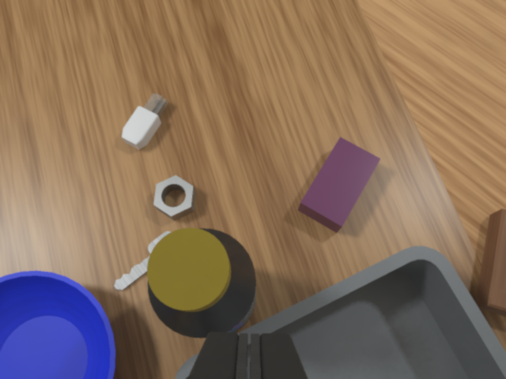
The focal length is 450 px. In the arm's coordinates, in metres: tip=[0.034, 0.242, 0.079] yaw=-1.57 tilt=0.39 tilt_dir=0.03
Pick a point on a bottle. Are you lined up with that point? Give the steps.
Bottle: pixel (201, 282)
Spot straight below the gripper: (252, 350)
Error right in the image ≈ -0.019 m
Error up in the image ≈ 0.028 m
Image right, in the arm's axes = (cos(yaw), sin(yaw)) = (cos(-1.57), sin(-1.57)) = (0.001, -1.000)
Image up, in the arm's axes = (-sin(yaw), cos(yaw)) = (1.000, 0.001)
Move = error right · image right + error up · image up = -0.019 · (0.001, -1.000) + 0.028 · (1.000, 0.001) = (0.028, 0.019) m
New position = tip + move = (0.034, 0.242) + (0.028, 0.019) = (0.062, 0.261) m
Distance to move = √(0.028² + 0.019²) = 0.034 m
Lined up (within 0.02 m)? 0.034 ≥ 0.02, so no
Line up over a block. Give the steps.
Block: pixel (338, 185)
Spot straight below the gripper: (252, 350)
Error right in the image ≈ 0.055 m
Error up in the image ≈ 0.108 m
Image right, in the arm's axes = (cos(yaw), sin(yaw)) = (cos(-1.57), sin(-1.57)) = (0.001, -1.000)
Image up, in the arm's axes = (-sin(yaw), cos(yaw)) = (1.000, 0.001)
Move = error right · image right + error up · image up = 0.055 · (0.001, -1.000) + 0.108 · (1.000, 0.001) = (0.108, -0.055) m
New position = tip + move = (0.034, 0.242) + (0.108, -0.055) = (0.142, 0.187) m
Distance to move = √(0.108² + (-0.055)²) = 0.121 m
Lined up before moving (within 0.02 m)? 0.121 ≥ 0.02, so no
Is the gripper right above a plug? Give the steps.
Plug: pixel (144, 122)
Spot straight below the gripper: (252, 350)
Error right in the image ≈ -0.082 m
Error up in the image ≈ 0.154 m
Image right, in the arm's axes = (cos(yaw), sin(yaw)) = (cos(-1.57), sin(-1.57)) = (0.001, -1.000)
Image up, in the arm's axes = (-sin(yaw), cos(yaw)) = (1.000, 0.001)
Move = error right · image right + error up · image up = -0.082 · (0.001, -1.000) + 0.154 · (1.000, 0.001) = (0.154, 0.082) m
New position = tip + move = (0.034, 0.242) + (0.154, 0.082) = (0.188, 0.324) m
Distance to move = √(0.154² + 0.082²) = 0.174 m
Lined up (within 0.02 m)? 0.174 ≥ 0.02, so no
